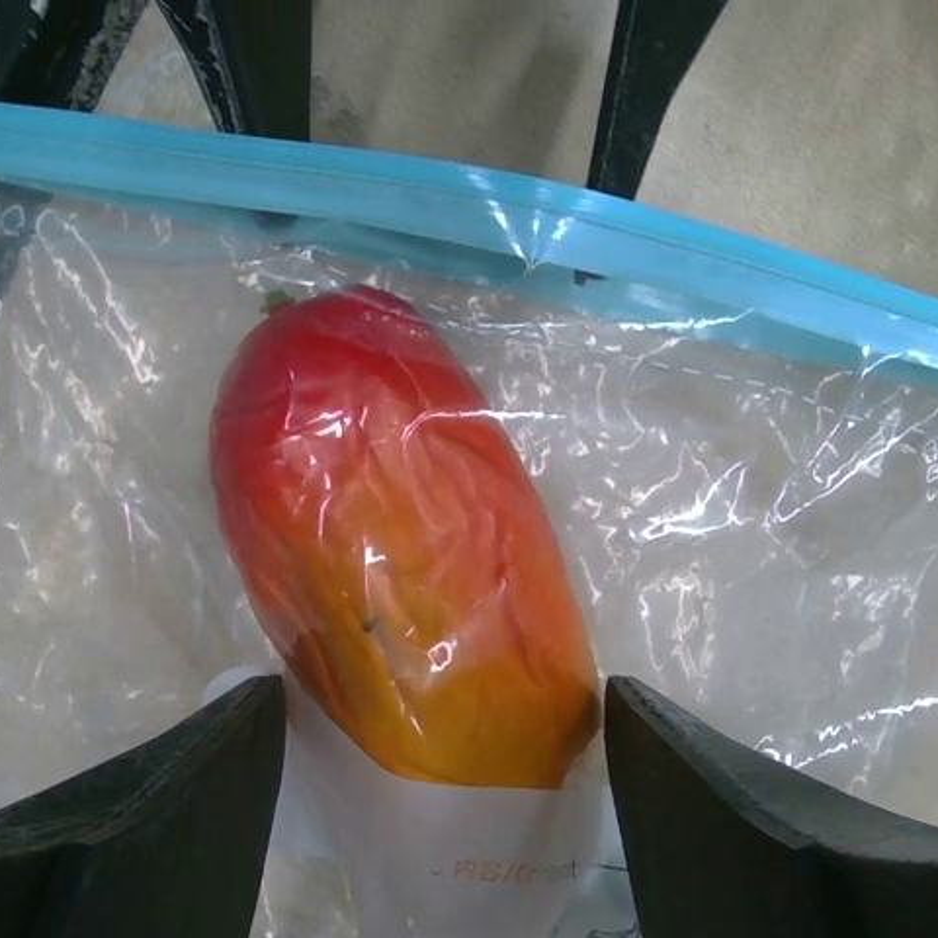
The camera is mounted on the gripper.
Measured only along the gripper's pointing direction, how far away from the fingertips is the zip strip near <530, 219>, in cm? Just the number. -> 4.7
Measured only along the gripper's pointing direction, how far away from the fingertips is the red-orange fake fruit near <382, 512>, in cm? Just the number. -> 1.1
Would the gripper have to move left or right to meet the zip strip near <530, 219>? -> right
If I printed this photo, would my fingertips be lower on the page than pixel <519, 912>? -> no
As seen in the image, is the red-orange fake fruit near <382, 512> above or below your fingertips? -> above
